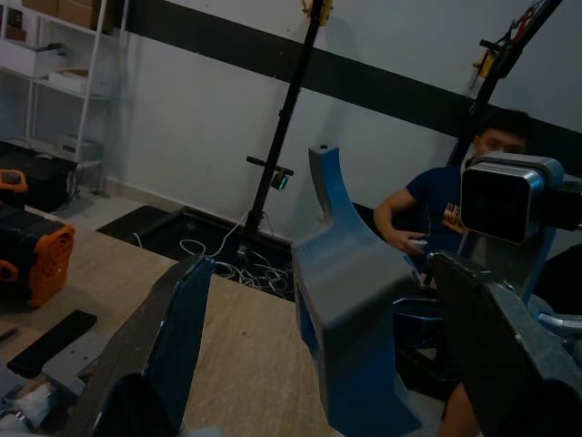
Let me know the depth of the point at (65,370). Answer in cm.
Close to 27.8 centimeters.
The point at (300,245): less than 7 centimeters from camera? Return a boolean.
false
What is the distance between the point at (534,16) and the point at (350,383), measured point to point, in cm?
I'd say 172.5 centimeters.
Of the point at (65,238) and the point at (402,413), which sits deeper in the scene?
The point at (65,238) is the more distant one.
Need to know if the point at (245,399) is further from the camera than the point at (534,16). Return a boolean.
false
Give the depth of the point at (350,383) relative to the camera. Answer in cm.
Maybe 12.5 centimeters.
